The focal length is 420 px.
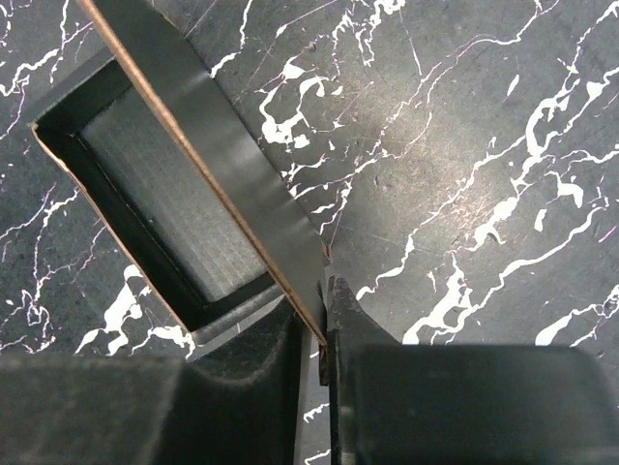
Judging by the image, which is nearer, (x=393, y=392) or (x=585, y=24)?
(x=393, y=392)

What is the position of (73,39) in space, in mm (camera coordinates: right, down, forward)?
(-117, -96, 217)

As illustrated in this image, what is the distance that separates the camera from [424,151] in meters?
0.208

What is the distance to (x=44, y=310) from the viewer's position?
0.249 meters

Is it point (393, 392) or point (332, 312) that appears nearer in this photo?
point (393, 392)

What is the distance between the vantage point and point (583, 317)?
0.707 ft

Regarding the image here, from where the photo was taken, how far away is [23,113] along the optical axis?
8.95 inches

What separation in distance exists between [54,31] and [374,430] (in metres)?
0.255

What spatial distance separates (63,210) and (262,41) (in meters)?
0.140

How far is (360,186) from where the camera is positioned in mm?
216

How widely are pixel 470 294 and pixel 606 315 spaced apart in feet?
0.247

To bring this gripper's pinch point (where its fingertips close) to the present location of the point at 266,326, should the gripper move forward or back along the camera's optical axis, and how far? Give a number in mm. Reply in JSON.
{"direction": "back", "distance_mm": 51}

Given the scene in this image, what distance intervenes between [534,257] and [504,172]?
1.89 inches

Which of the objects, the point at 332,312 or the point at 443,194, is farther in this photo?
the point at 443,194

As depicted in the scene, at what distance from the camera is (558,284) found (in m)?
0.214

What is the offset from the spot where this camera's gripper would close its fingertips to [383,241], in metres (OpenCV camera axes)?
(0.036, -0.014, 0.071)

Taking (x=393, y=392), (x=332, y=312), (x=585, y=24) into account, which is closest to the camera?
(x=393, y=392)

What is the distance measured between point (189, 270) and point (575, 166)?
0.210 metres

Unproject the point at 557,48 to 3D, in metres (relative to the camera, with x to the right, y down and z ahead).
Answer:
(0.119, -0.088, 0.192)

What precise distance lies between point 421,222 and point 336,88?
80 mm

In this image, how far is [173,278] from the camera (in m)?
0.230

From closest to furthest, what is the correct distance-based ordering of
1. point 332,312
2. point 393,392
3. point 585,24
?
point 393,392 → point 332,312 → point 585,24

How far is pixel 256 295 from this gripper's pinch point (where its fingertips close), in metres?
0.084

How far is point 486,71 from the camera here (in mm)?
198

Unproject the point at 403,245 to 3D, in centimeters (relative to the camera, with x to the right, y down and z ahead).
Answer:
(5.0, 0.7, 21.9)

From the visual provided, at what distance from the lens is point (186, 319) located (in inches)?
8.92

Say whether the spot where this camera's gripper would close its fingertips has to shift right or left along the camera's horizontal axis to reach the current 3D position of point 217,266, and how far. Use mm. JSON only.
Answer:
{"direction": "left", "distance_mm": 53}
